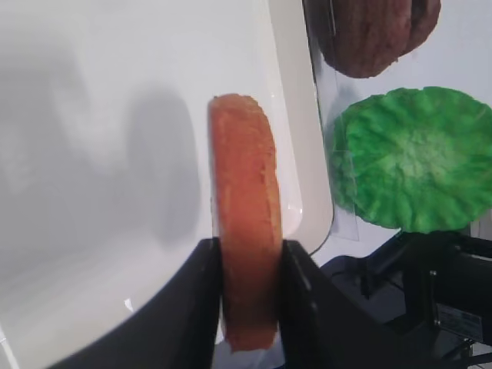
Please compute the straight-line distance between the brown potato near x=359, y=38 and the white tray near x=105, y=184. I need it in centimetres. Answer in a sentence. My estimate is 18.8 cm.
